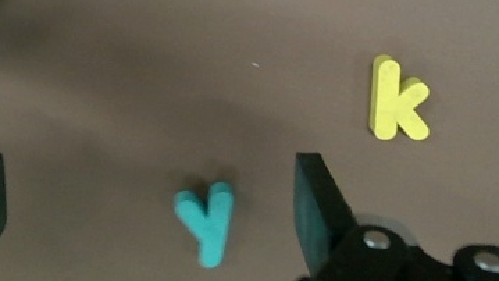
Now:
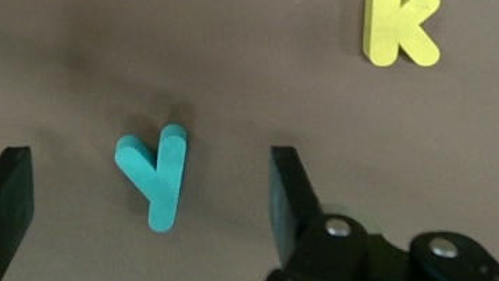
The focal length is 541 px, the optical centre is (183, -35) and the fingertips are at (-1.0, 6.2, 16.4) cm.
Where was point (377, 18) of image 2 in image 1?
[380, 103]
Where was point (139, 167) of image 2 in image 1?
[193, 216]
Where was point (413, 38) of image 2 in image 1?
[408, 119]
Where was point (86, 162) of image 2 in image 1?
[151, 212]
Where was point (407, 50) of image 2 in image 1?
[404, 128]
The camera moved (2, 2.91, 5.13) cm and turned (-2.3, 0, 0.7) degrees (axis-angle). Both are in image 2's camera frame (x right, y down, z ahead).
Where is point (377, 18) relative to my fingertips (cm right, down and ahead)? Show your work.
In image 1: (380, 103)
Lens distortion: small
With the camera's turn undone = (380, 103) rotated by (2.3, 0, -0.7) degrees = (380, 78)
Parallax in y = 78 - 18 = 60 px
Pixels from centre = 78 - (-35) = 113 px
Depth = (focal length * move down - pixels from centre * move ahead) / parallax = (541 * 2.91 - 113 * 5.13) / 60 = (1574.31 - 579.69) / 60 = 994.62 / 60 = 16.6 cm
Right of the camera = (x - centre x) * depth / focal length = (377 - 183) * 16.6 / 541 = 6.0 cm
Down from the camera = (y - centre y) * depth / focal length = (18 - (-35)) * 16.6 / 541 = 1.6 cm
From the fingertips = (right, down, depth) - fingertips = (6.0, 1.6, 16.6) - (-1.0, 6.2, 16.4) = (7.0, -4.6, 0.2) cm
Between the fingers? no
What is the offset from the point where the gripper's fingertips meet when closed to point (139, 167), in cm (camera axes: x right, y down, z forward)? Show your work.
In image 1: (193, 216)
Lens distortion: small
With the camera's turn undone = (193, 216) rotated by (2.3, 0, -0.7) degrees = (196, 190)
Parallax in x = 196 - 139 = 57 px
Pixels from centre = 196 - 183 = 13 px
Depth = (focal length * move right - pixels from centre * move ahead) / parallax = (541 * 2 - 13 * 5.13) / 57 = (1082 - 66.69) / 57 = 1015.31 / 57 = 17.8 cm
Right of the camera = (x - centre x) * depth / focal length = (139 - 183) * 17.8 / 541 = -1.4 cm
Down from the camera = (y - centre y) * depth / focal length = (167 - (-35)) * 17.8 / 541 = 6.6 cm
From the fingertips = (right, down, depth) - fingertips = (-1.4, 6.6, 17.8) - (-1.0, 6.2, 16.4) = (-0.4, 0.4, 1.4) cm
Between the fingers? maybe
